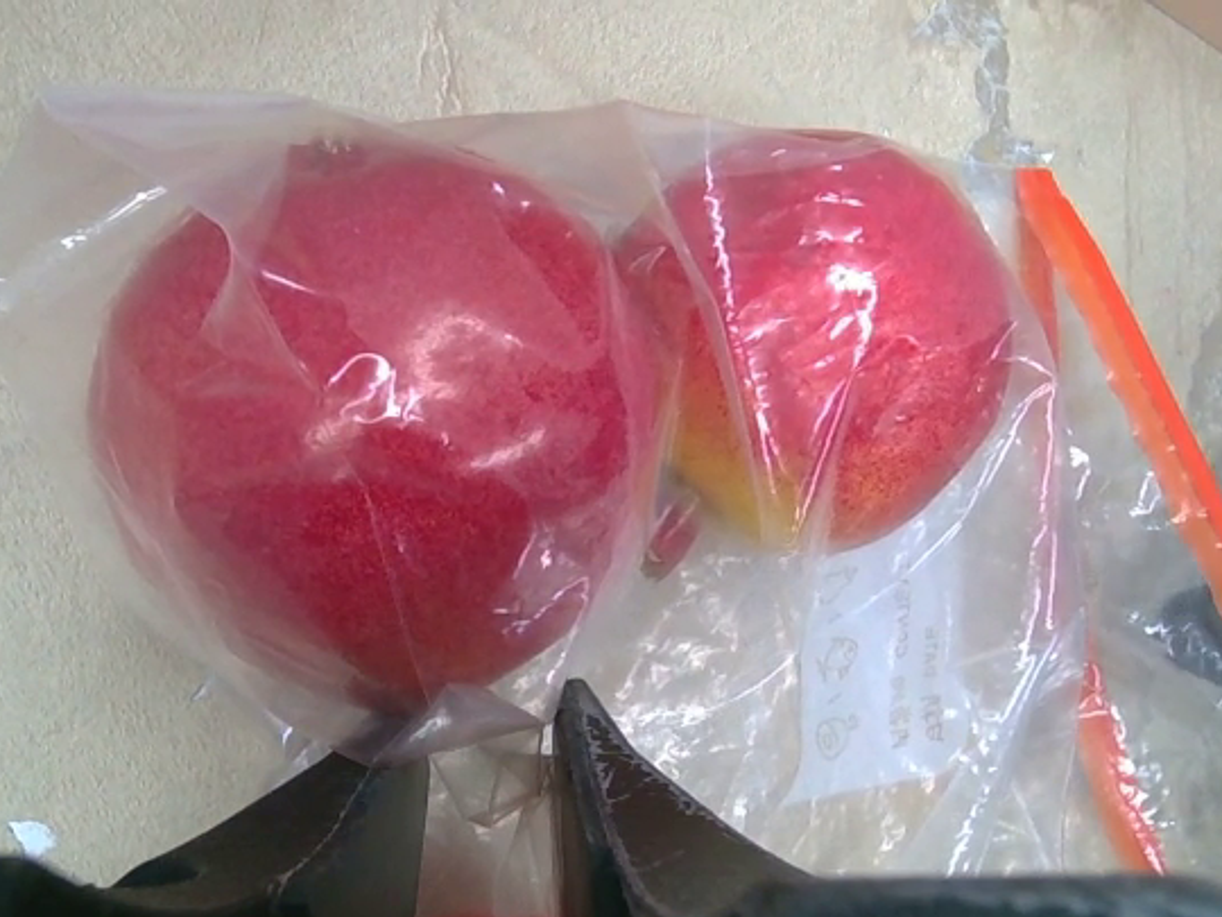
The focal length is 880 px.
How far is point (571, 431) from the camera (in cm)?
10.7
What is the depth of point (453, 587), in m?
0.105
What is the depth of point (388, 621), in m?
0.104
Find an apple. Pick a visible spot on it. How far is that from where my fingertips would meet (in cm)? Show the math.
Where the fingertips would meet: at (490, 699), depth: about 14.8 cm
Apple: at (374, 395), depth: about 9.7 cm
Ahead = object depth - fingertip depth = 9.7 - 14.8 = -5.1 cm
Right of the fingertips: about -1.0 cm
Down from the fingertips: about -4.2 cm
Straight-line distance = sqrt(ahead^2 + right^2 + down^2) = sqrt((-5.1)^2 + (-1.0)^2 + (-4.2)^2) = 6.7 cm
